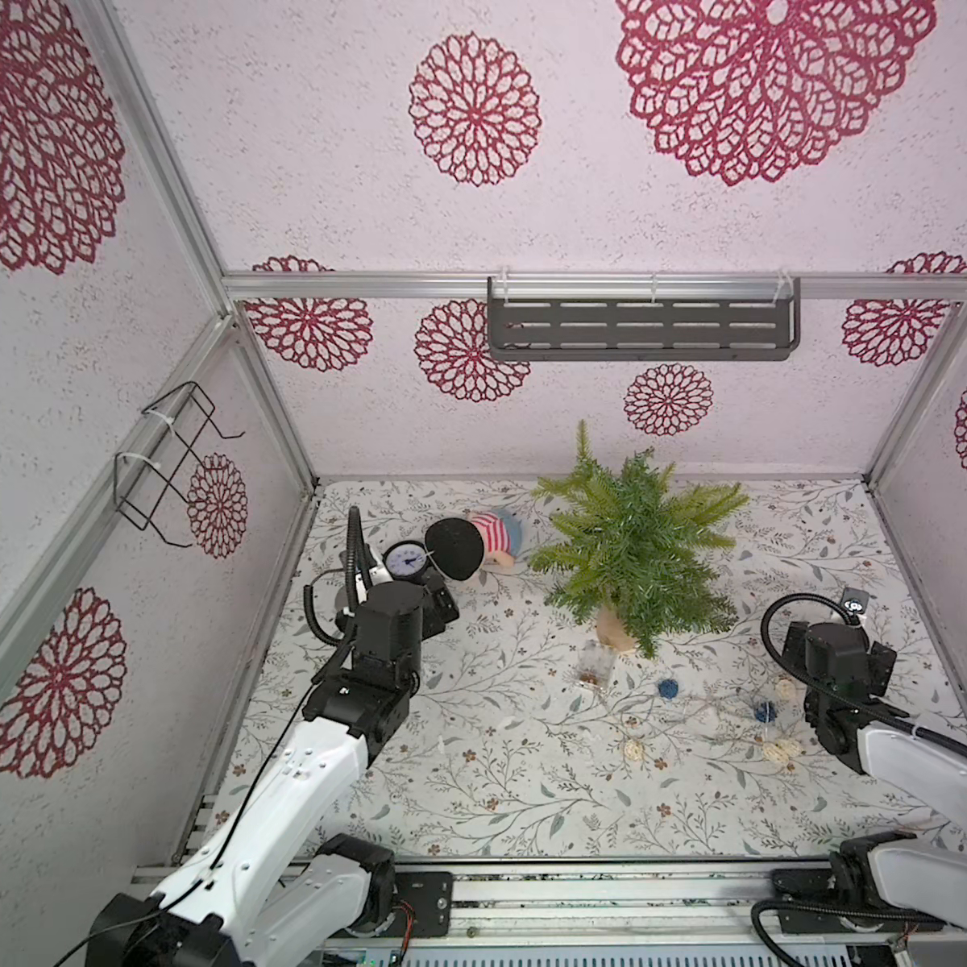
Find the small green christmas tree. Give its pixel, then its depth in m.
(637, 547), 0.758 m
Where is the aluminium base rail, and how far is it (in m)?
(520, 913), 0.759 m
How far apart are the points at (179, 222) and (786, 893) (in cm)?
122.3
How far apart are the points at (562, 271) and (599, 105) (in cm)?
22.3
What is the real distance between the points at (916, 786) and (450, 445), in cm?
95.6
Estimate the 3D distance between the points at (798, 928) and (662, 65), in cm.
108.0
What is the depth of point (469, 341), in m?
1.04
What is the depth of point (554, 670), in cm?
96.8
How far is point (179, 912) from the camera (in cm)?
40.6
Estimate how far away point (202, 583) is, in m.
0.93
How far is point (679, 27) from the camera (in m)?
0.71
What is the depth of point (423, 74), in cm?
75.1
